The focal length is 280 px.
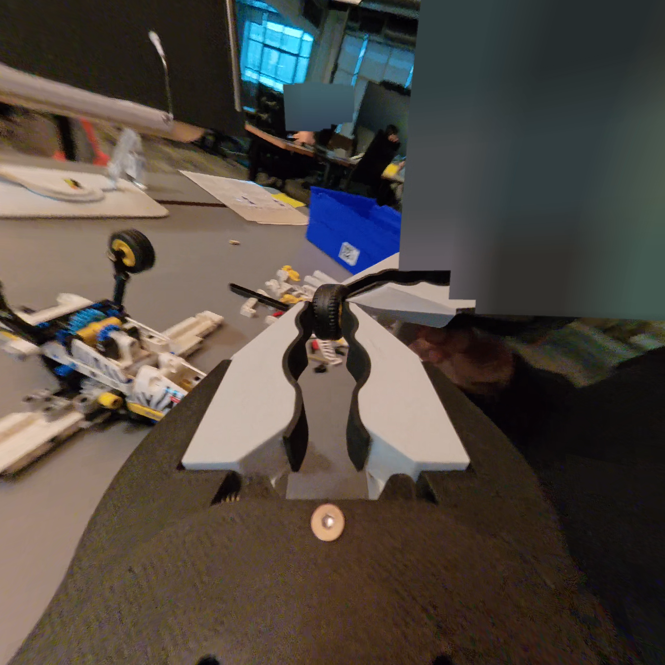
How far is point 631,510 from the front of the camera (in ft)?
0.50

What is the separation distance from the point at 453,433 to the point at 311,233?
0.58 metres

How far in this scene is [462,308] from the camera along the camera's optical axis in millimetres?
162

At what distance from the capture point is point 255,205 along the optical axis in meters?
0.67

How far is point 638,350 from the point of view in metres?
3.42

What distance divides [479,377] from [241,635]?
9.02 inches

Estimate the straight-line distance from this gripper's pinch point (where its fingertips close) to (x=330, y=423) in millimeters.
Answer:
141

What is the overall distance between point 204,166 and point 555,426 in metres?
4.26

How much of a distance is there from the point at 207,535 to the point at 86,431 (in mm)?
199

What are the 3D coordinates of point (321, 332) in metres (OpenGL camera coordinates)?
(-0.006, 0.000, -0.150)

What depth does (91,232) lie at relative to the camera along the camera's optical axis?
361 mm

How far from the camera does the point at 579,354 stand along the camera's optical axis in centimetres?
287.6

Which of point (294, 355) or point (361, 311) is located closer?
point (294, 355)

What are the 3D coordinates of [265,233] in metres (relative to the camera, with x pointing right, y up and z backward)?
(-0.134, 0.199, -0.561)

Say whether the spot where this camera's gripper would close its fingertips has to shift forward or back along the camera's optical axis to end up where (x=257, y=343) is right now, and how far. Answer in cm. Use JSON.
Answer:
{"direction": "back", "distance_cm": 5.0}

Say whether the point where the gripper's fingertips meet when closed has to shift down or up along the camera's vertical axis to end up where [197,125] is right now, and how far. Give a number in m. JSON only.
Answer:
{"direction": "up", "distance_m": 0.295}

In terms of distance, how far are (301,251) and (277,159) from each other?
237.8 centimetres

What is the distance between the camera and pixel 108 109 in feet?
1.08

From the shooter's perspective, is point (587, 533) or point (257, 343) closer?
point (257, 343)

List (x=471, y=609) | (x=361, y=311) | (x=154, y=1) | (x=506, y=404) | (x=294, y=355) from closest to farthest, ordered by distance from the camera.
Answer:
1. (x=471, y=609)
2. (x=294, y=355)
3. (x=361, y=311)
4. (x=506, y=404)
5. (x=154, y=1)

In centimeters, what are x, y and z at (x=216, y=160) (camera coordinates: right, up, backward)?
(-165.4, 244.3, -397.1)

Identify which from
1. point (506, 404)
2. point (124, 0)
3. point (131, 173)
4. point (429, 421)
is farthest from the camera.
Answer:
point (131, 173)

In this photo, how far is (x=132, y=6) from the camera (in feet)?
1.08

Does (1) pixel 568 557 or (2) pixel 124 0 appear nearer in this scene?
(1) pixel 568 557

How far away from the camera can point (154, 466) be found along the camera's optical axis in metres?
0.06

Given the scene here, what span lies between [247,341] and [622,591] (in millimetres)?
307

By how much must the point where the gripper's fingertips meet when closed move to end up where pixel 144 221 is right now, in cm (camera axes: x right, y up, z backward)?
(-29.1, 15.8, -28.0)
